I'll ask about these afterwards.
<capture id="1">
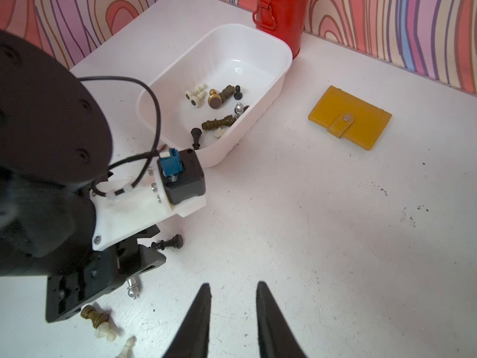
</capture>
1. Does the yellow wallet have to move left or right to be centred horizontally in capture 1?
left
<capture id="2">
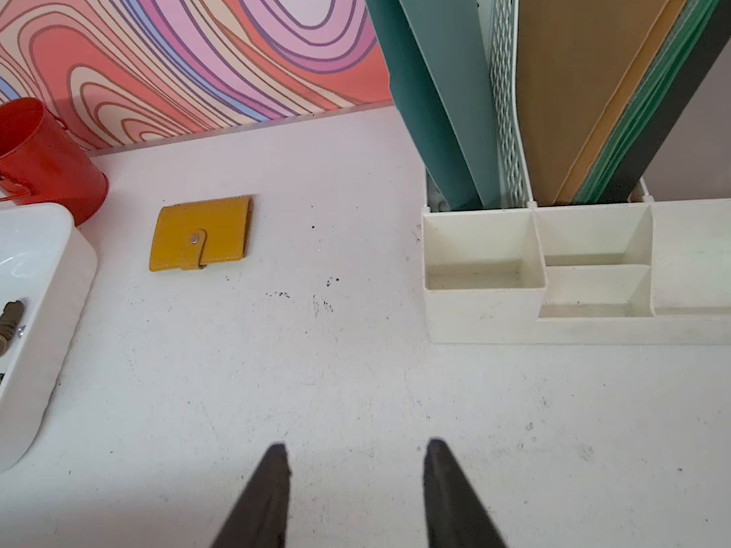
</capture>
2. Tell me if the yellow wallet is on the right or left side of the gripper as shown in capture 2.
left
